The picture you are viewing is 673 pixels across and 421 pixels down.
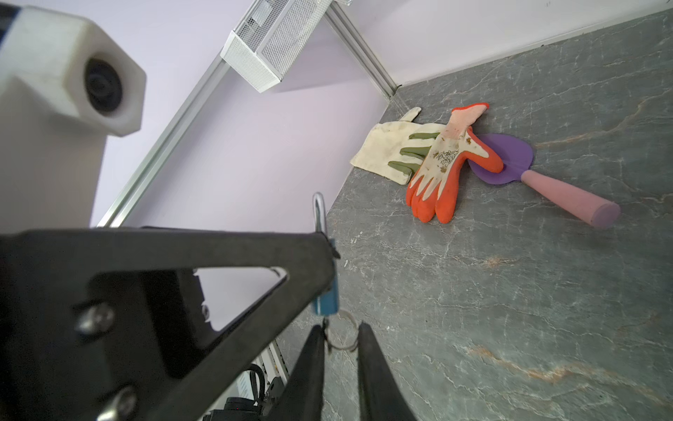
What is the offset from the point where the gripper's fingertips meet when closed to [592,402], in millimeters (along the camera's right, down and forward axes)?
(213, 108, 105)

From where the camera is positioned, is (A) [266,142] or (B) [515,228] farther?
(A) [266,142]

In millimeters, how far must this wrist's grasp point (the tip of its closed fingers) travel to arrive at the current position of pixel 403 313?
299

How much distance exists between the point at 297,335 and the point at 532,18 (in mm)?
712

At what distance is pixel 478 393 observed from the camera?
253 mm

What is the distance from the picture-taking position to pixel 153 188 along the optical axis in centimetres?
49.4

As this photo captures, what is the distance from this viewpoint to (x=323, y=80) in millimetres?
640

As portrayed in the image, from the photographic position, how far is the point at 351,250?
0.507 meters

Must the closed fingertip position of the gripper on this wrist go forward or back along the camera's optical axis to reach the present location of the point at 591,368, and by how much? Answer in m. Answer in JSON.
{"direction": "forward", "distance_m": 0.113}

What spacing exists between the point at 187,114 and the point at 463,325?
59.5 cm

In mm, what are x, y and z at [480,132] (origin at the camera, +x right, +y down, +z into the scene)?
(242, -114, 409)

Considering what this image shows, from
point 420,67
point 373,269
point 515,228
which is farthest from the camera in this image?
point 420,67

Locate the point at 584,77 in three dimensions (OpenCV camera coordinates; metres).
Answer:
(0.340, -0.164, 0.329)

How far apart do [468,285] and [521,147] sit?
199 mm

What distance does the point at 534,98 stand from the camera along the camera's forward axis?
1.208ft

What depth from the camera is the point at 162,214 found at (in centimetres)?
50.7

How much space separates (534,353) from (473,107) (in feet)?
1.160

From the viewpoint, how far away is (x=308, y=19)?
0.441 metres

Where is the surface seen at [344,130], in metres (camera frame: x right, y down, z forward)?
(0.013, -0.197, 0.690)

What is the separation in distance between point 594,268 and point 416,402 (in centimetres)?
23.8

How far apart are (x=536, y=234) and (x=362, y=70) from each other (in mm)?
598

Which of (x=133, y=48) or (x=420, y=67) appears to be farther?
(x=420, y=67)

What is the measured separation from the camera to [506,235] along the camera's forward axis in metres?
0.305

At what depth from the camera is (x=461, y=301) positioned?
0.306m

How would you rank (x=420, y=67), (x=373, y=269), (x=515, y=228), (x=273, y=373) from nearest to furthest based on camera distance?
(x=515, y=228)
(x=373, y=269)
(x=273, y=373)
(x=420, y=67)

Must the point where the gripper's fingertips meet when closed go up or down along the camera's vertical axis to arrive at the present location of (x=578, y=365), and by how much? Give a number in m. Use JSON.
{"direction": "down", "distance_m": 0.088}

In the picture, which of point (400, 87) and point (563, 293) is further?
point (400, 87)
